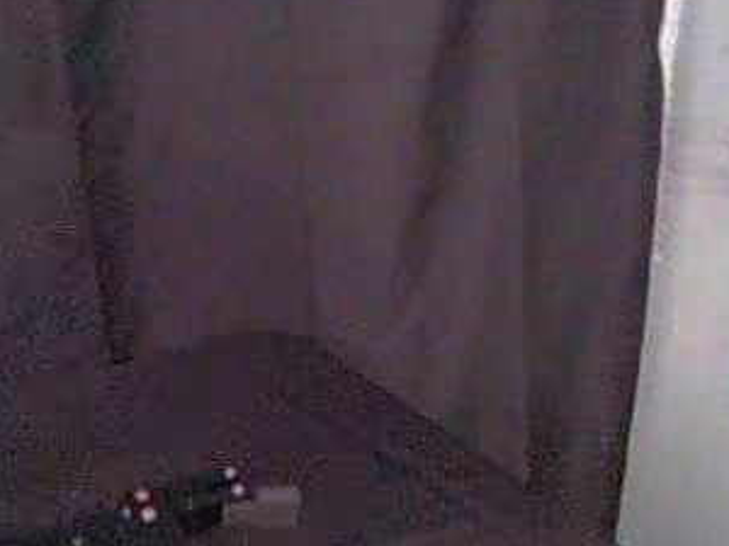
From the camera's viewpoint, the closer of the spot at pixel 54,66 and the spot at pixel 530,319 is the spot at pixel 54,66.
The spot at pixel 424,122 and the spot at pixel 307,440 differ in depth, and the closer of them is the spot at pixel 307,440.
From the viewpoint of this photo, the spot at pixel 545,66 is 845 mm away.
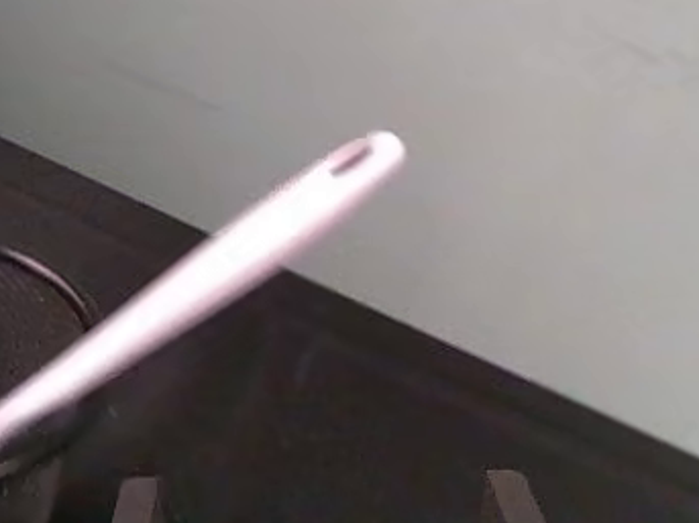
From the camera's viewpoint, the closer of the spot at pixel 585,503 and the spot at pixel 184,206 is the spot at pixel 585,503.
The spot at pixel 1,430 and the spot at pixel 541,340 differ in depth, and the closer of them is the spot at pixel 1,430.
From the viewpoint of this photo, the spot at pixel 227,420 is 341 mm away.
